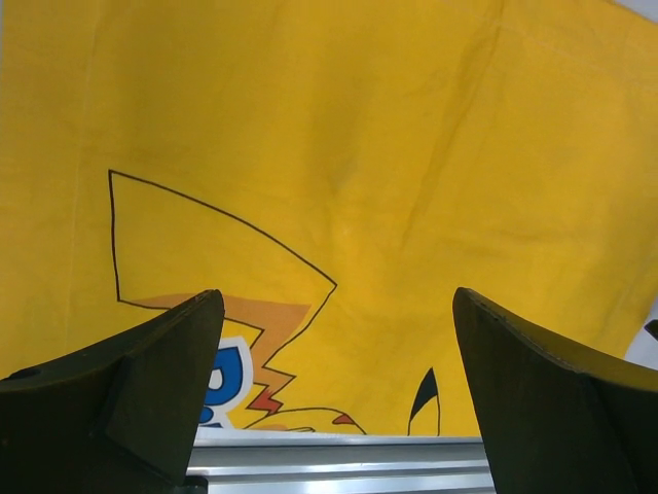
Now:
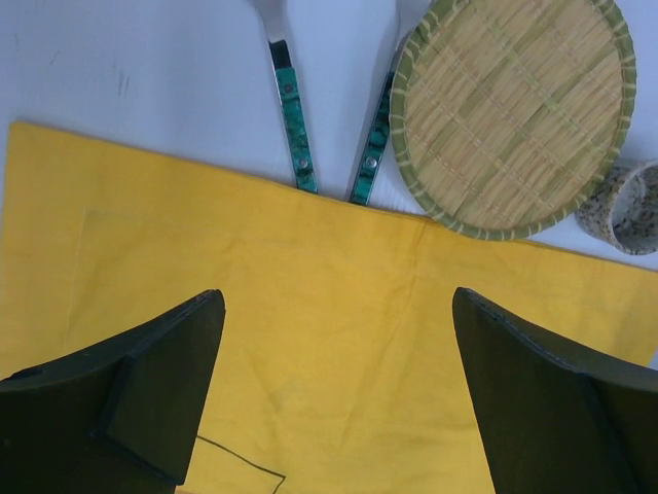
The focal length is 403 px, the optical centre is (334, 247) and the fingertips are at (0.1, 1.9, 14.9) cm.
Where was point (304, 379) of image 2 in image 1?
[365, 154]
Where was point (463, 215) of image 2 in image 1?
out of view
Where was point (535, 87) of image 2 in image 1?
out of view
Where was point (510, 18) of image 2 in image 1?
out of view
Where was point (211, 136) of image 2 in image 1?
out of view
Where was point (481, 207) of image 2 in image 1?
out of view
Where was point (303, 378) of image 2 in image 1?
[364, 153]
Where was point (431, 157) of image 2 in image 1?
out of view
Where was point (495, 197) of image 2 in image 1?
out of view
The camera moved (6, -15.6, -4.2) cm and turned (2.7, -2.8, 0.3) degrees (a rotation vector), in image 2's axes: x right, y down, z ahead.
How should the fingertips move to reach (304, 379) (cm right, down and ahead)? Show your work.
Match in image 1: (365, 154)
Lens distortion: small
Without the rotation = (365, 154) rotated by (-2.7, 2.8, -0.3) degrees = (384, 173)
Shift in y = 173 - 379 = -206 px
Pixels from centre = 173 - 247 = -74 px
Depth = (focal length · move down - pixels from centre · move ahead) / shift = (403 · (-15.6) - (-74) · (-4.2)) / (-206) = (-6286.8 - 310.8) / (-206) = -6597.6 / (-206) = 32.0 cm
Right of the camera = (x - centre x) · depth / focal length = (304 - 334) · 32.0 / 403 = -2.4 cm
Down from the camera = (y - centre y) · depth / focal length = (379 - 247) · 32.0 / 403 = 10.5 cm
Offset = (right, down, depth) - fingertips = (-2.4, 10.5, 32.0) - (0.1, 1.9, 14.9) = (-2.5, 8.6, 17.1) cm
Would the fingertips close on that exact spot? no
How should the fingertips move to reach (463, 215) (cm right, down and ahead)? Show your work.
Match in image 1: out of view, so can't triangulate
Depth by eye ≈ 28.8 cm
Right of the camera = (x - centre x) · depth / focal length = (463 - 334) · 28.8 / 403 = 9.2 cm
Down from the camera = (y - centre y) · depth / focal length = (215 - 247) · 28.8 / 403 = -2.3 cm
Offset = (right, down, depth) - fingertips = (9.2, -2.3, 28.8) - (0.1, 1.9, 14.9) = (9.1, -4.2, 13.9) cm
Would the fingertips close on that exact spot? no
